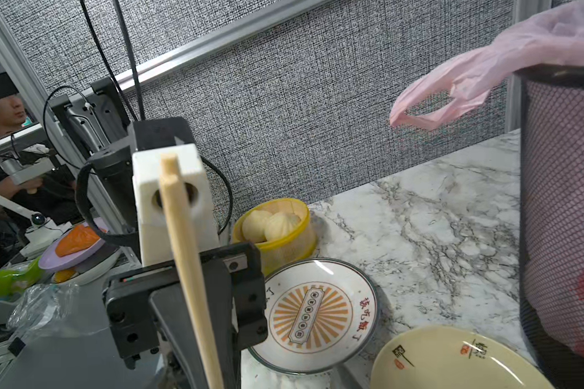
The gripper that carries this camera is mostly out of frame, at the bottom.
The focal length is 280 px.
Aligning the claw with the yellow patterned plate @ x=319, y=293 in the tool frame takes 10.5 cm to the right and 20.9 cm down.
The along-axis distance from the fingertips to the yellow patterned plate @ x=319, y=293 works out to 29.4 cm.
